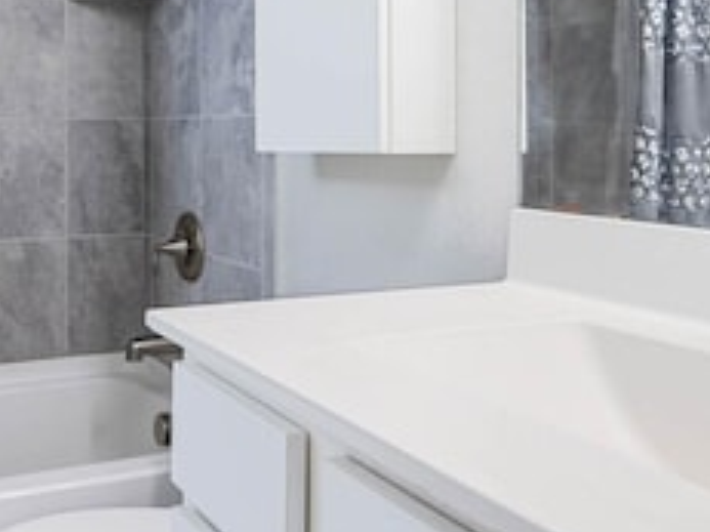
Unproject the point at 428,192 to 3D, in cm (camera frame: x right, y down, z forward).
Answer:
(11, -12, 145)

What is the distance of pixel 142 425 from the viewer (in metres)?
2.50

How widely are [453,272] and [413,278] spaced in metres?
0.11

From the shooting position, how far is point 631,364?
100cm

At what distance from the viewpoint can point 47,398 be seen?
2431mm

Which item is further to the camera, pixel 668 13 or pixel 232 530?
pixel 668 13

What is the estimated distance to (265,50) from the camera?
1.56 meters

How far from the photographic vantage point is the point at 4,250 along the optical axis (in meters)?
2.39

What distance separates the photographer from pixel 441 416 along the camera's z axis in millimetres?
703

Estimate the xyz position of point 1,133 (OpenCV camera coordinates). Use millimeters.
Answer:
(-988, -363, 2345)

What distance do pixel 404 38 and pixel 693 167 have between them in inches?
16.7

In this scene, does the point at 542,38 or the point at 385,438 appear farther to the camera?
the point at 542,38

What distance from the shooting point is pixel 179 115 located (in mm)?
2346

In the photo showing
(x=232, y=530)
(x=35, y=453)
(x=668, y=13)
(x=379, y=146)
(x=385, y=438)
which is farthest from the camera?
(x=35, y=453)

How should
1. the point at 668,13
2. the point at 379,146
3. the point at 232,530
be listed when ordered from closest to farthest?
the point at 232,530, the point at 668,13, the point at 379,146

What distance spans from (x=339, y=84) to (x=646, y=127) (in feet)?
1.47

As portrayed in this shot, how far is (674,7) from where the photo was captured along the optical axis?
110 cm

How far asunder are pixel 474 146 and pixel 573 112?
0.17m

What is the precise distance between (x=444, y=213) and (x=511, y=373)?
464 millimetres

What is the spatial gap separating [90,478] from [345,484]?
4.11 ft

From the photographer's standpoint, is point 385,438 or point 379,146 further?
point 379,146

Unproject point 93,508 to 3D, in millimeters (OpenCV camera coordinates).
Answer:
(-515, 466, 1765)

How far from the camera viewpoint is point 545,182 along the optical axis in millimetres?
1269
